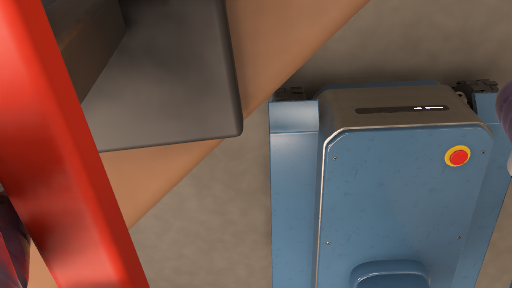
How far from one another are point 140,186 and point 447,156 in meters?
0.77

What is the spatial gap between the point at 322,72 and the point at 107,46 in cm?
94.2

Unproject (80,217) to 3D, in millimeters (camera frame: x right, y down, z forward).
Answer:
(-37, 16, 94)

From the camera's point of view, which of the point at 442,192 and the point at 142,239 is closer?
the point at 442,192

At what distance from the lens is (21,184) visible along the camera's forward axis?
0.09m

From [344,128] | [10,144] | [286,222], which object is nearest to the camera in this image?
[10,144]

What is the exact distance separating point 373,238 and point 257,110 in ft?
1.31

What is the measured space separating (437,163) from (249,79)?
0.78 meters

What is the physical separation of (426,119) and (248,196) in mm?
554

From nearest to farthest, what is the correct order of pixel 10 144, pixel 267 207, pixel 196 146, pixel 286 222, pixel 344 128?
1. pixel 10 144
2. pixel 196 146
3. pixel 344 128
4. pixel 286 222
5. pixel 267 207

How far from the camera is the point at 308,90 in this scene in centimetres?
105.1

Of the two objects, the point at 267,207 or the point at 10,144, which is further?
the point at 267,207

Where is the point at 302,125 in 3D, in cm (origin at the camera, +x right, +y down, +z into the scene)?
(9.3, -3.7, 88.5)

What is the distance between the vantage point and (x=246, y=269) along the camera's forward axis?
4.541ft

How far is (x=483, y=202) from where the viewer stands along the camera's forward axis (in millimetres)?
992

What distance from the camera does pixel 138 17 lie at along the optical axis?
133 millimetres

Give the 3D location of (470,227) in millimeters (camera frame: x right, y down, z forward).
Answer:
(499, 194, 1031)

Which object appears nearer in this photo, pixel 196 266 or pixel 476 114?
pixel 476 114

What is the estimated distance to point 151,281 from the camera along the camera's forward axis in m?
1.40

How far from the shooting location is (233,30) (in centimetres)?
15.0

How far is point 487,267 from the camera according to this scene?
1410 millimetres

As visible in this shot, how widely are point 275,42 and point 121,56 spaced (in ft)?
0.17

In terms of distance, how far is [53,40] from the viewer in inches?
3.27
